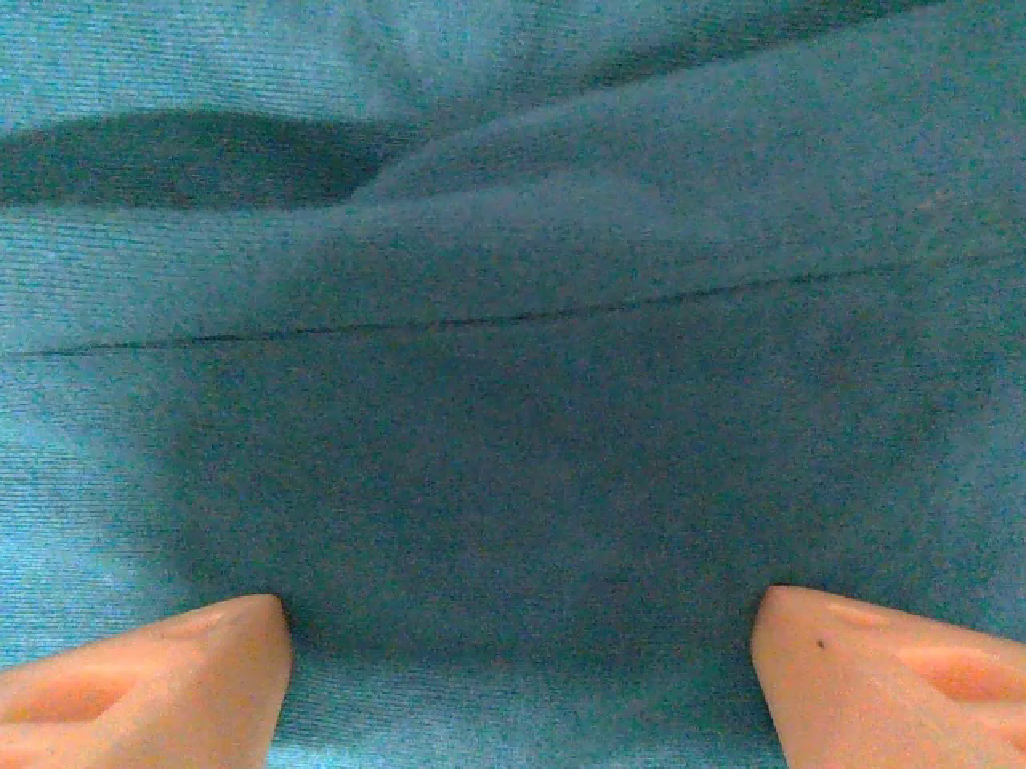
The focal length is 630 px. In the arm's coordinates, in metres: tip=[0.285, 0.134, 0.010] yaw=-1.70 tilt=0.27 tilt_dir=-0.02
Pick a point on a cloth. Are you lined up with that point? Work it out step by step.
Cloth: at (510, 335)
Spot straight below the gripper: (525, 618)
Gap right in the picture ~ -0.002 m
Gap up in the picture ~ 0.043 m
Picture right, in the arm's axes = (cos(yaw), sin(yaw)) = (cos(-1.70), sin(-1.70)) = (-0.129, -0.992)
Picture up, in the arm's axes = (-sin(yaw), cos(yaw)) = (0.992, -0.129)
Move = gap right * picture right + gap up * picture up = -0.002 * (-0.129, -0.992) + 0.043 * (0.992, -0.129) = (0.043, -0.004) m
Target = tip + move = (0.285, 0.134) + (0.043, -0.004) = (0.328, 0.130) m
Length of the move = sqrt(0.043**2 + (-0.004)**2) = 0.043 m
Lined up (within 0.02 m)? 0.043 >= 0.02, so no
